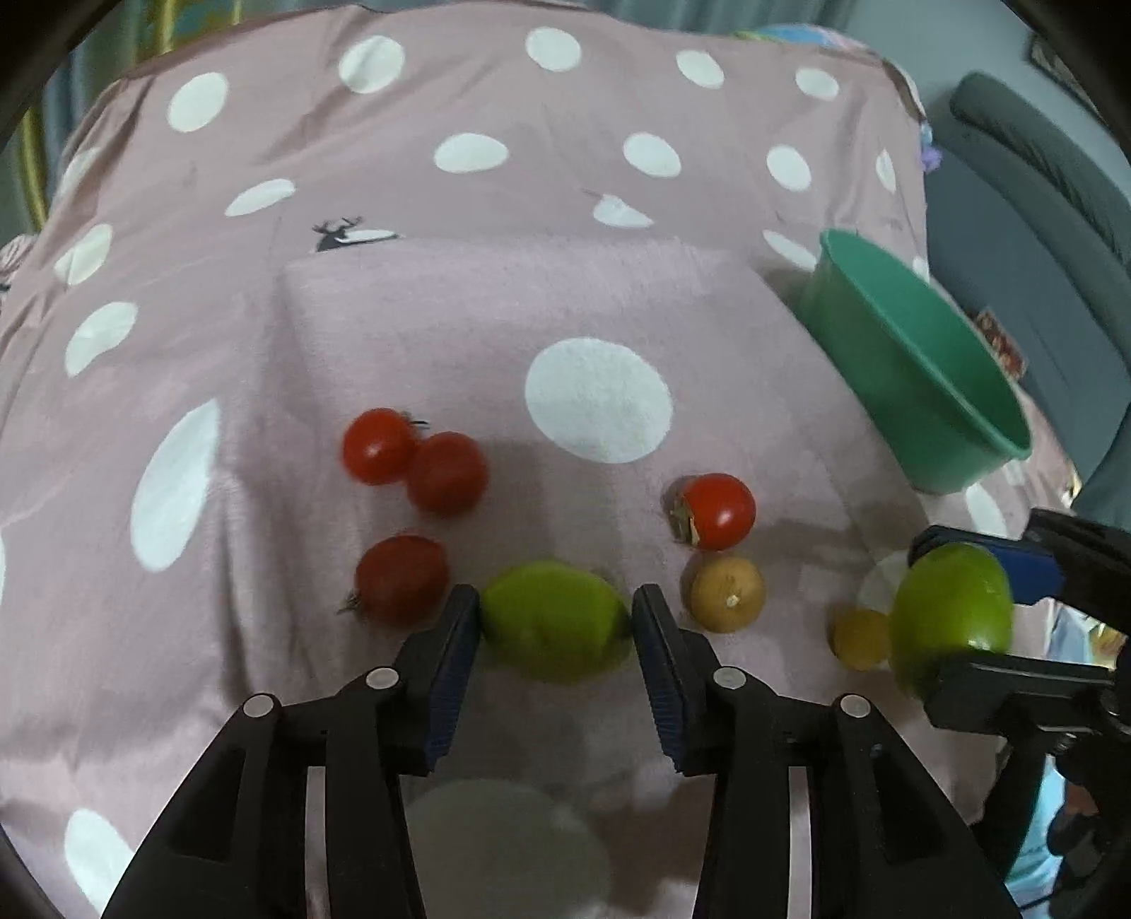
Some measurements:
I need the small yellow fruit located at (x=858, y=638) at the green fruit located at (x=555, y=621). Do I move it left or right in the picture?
left
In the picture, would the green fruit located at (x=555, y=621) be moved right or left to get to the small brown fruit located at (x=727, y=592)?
right
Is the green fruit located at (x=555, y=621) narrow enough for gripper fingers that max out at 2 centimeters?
no
